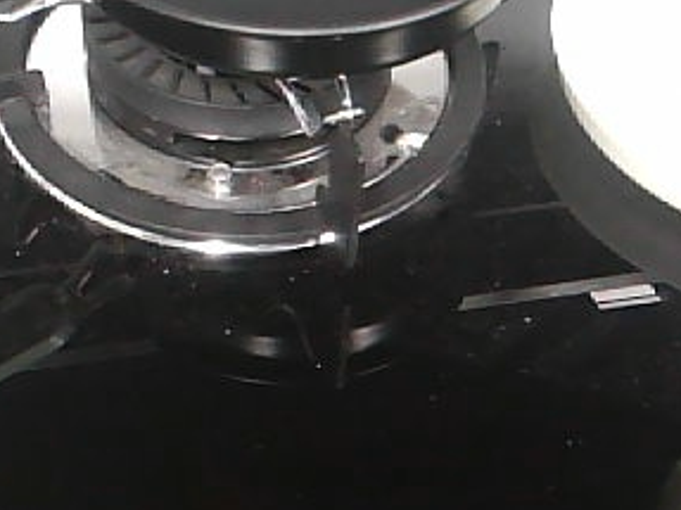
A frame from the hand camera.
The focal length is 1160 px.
**Question:** Is point [5, 496] farther from the camera than point [15, 236]?
**Answer:** No.

**Question:** From this vantage point, how far off is point [169, 243], in centimeters?
**Answer:** About 37.8 centimeters from the camera.

**Question:** Using depth, how far is point [169, 243] from point [371, 53], in centimeters?
**Answer:** I get 9.5 centimeters.

**Question:** How far from the camera would you say point [319, 240] is, in centimeters?
**Answer:** Roughly 38.2 centimeters.

**Question:** Tell me the distance from the viewpoint to point [371, 53]. Answer in centimeters.
**Answer:** Point [371, 53] sits about 33.3 centimeters away.

**Question:** Estimate the distance that separates point [589, 319] and point [15, 236]. Answer in centimeters.
**Answer:** 18.9 centimeters or so.

**Question:** Is point [589, 319] at less than 60 centimeters from the camera?
**Answer:** Yes.

